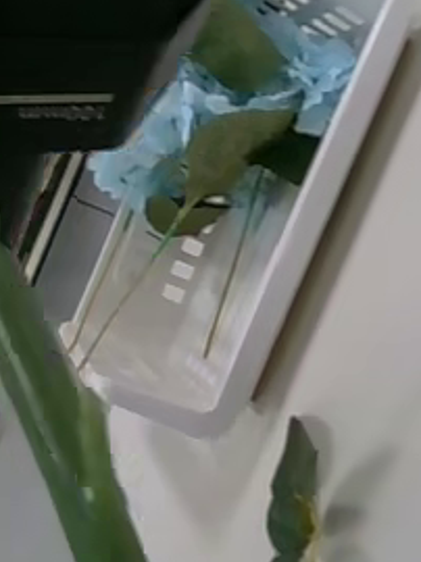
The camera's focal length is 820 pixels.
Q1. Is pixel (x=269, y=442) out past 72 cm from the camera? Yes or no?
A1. no

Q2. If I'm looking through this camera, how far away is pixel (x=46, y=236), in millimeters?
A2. 2190 mm

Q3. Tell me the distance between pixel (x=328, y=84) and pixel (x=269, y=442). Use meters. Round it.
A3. 0.27 m

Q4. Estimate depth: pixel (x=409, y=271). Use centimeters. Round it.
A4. 49 cm

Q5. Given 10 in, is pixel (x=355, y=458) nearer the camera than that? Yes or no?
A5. no

